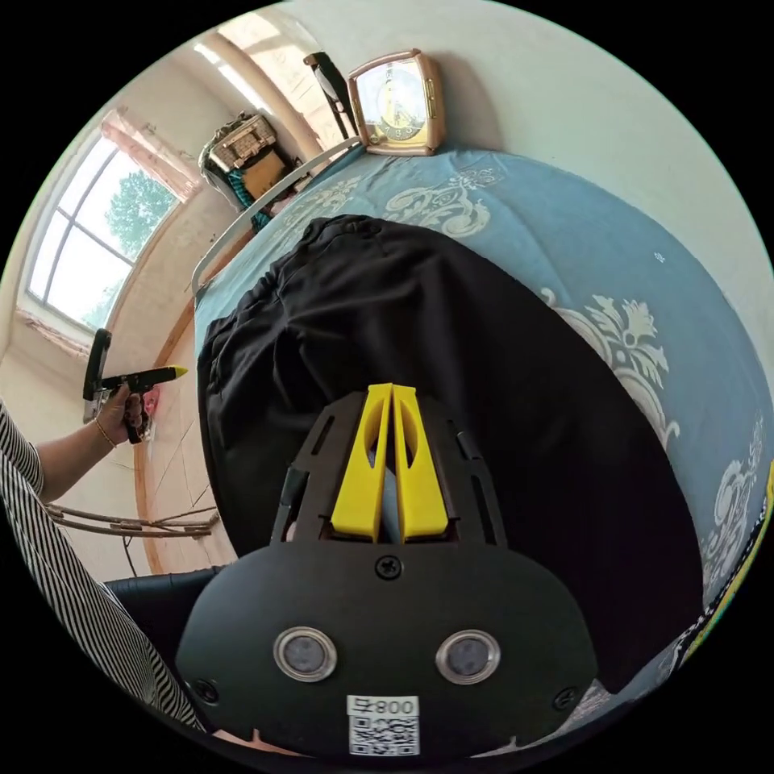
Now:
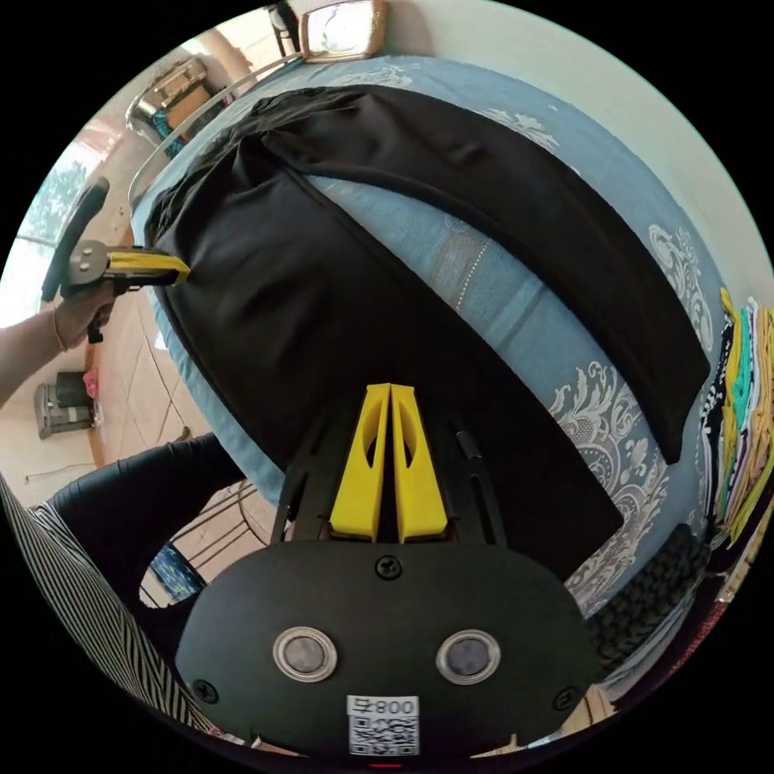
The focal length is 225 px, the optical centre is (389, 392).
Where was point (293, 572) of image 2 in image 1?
on the gripper
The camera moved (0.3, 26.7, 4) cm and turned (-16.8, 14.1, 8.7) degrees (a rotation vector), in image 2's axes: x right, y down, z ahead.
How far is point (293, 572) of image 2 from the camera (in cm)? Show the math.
Same point in image 1: it moves with the camera, so can't triangulate
Depth by eye: about 4.1 cm
